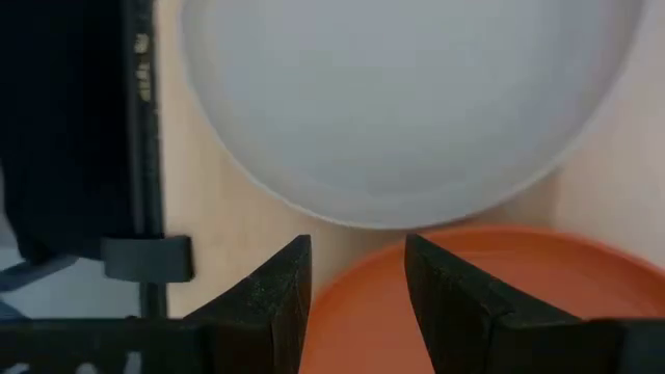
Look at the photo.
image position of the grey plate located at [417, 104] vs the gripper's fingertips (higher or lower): Higher.
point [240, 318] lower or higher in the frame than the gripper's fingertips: Lower.
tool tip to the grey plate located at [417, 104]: 81 mm.
